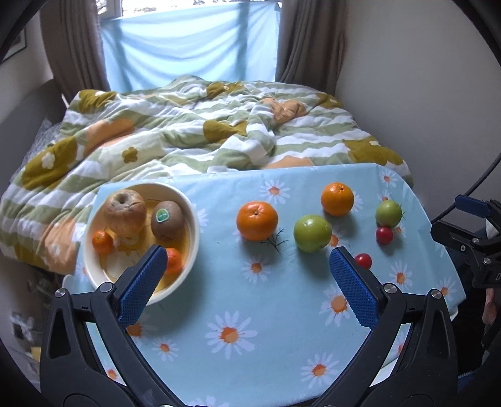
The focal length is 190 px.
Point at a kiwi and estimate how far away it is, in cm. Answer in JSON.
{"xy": [167, 219], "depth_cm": 24.3}
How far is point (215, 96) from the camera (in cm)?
97.3
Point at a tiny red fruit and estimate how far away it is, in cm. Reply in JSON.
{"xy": [383, 234], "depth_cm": 26.4}
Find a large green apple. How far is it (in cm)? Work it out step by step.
Location: (312, 229)
Endpoints: (312, 214), (312, 252)
Apparent size = 252 - 214 = 38 px
Real size ≈ 5.1 cm
Depth = focal length × real size / apparent size = 190 × 5.1 / 38 = 25.5 cm
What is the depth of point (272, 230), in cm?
25.8
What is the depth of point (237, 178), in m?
0.35
